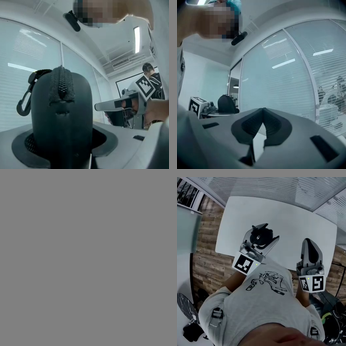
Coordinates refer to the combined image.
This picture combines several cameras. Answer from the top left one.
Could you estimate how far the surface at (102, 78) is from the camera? 2645 millimetres
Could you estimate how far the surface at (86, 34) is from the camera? 2011 millimetres
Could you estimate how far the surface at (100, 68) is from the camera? 3167 millimetres
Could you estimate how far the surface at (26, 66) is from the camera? 391 millimetres
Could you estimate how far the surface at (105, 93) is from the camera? 2325 millimetres
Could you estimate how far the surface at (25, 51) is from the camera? 408 millimetres
